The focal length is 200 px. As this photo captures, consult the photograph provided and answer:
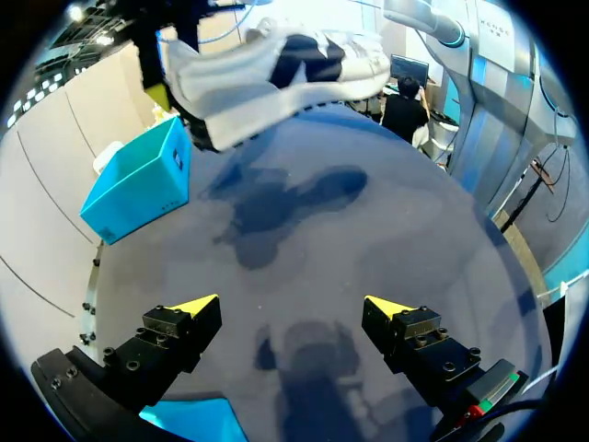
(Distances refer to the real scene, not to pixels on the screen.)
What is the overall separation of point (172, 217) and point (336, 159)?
416 millimetres

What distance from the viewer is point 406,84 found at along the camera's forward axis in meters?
1.09

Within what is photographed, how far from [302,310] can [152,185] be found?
388mm

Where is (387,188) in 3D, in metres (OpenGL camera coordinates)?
(0.203, 0.079, -0.375)

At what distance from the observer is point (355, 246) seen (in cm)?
30.3

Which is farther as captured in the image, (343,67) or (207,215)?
(207,215)

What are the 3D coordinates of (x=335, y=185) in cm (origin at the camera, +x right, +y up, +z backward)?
(8.9, 8.3, -39.3)

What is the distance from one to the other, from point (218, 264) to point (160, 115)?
1830 mm

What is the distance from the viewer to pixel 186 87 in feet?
0.38

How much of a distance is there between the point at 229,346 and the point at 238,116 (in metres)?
0.28

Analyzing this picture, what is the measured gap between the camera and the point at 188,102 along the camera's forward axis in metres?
0.13

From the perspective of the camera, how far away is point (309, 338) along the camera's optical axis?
0.23 m

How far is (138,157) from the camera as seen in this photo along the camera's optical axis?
55.0 cm

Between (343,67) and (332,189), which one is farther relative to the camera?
(332,189)

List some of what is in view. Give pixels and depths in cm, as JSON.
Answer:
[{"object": "shoe", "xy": [275, 60], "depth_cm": 12.2}]

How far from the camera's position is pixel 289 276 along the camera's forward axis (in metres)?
0.28

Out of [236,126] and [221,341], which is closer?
[236,126]

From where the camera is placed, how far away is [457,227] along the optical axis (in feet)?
0.96
